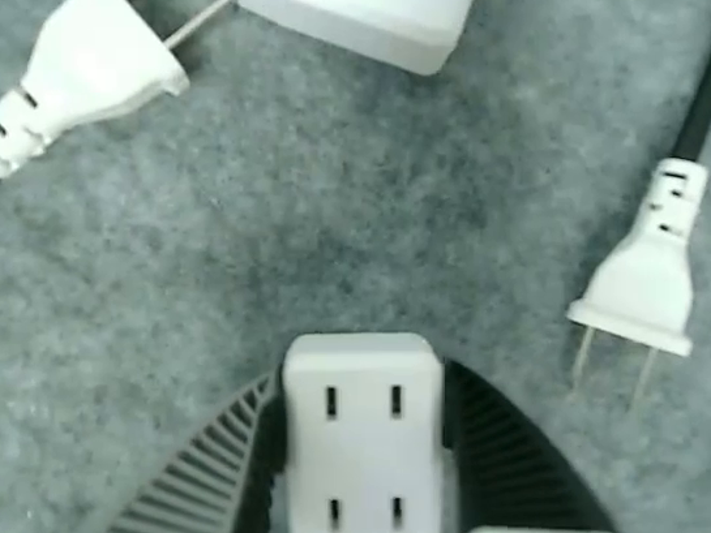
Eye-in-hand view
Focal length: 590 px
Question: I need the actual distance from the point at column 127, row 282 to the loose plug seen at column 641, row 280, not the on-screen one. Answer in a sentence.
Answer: The actual distance between the point at column 127, row 282 and the loose plug seen at column 641, row 280 is close to 4.1 inches.

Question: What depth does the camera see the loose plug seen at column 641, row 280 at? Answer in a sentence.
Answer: Measured from the camera, the loose plug seen at column 641, row 280 is 4.7 inches away.

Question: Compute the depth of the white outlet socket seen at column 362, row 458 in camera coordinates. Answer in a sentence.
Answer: The estimated depth of the white outlet socket seen at column 362, row 458 from the camera is 4.4 inches.

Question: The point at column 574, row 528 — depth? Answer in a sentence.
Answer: The z-distance from the camera to the point at column 574, row 528 is 3.0 inches.

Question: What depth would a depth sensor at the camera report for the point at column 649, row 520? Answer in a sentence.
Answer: The distance between the camera and the point at column 649, row 520 comes out to 5.7 inches.

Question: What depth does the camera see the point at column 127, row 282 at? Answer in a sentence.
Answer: Seen from the camera, the point at column 127, row 282 lies at a depth of 4.7 inches.

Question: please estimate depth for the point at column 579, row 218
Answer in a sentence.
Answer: The point at column 579, row 218 has a depth from the camera of 5.2 inches.

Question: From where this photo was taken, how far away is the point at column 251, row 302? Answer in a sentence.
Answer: The depth of the point at column 251, row 302 is 4.9 inches.

